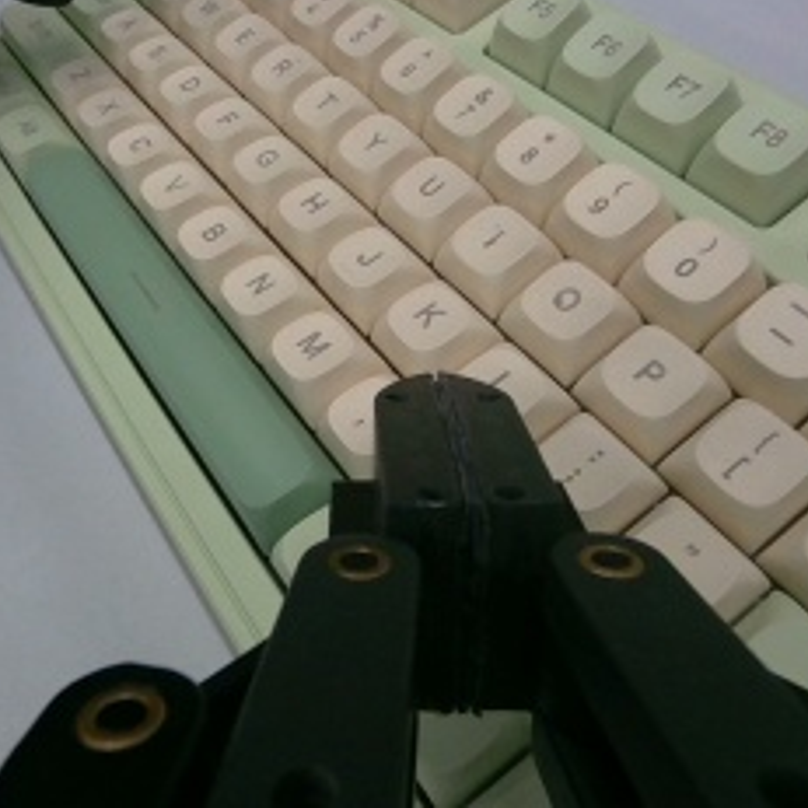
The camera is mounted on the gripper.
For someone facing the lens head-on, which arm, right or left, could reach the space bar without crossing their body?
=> Right
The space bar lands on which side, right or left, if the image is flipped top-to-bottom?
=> Left
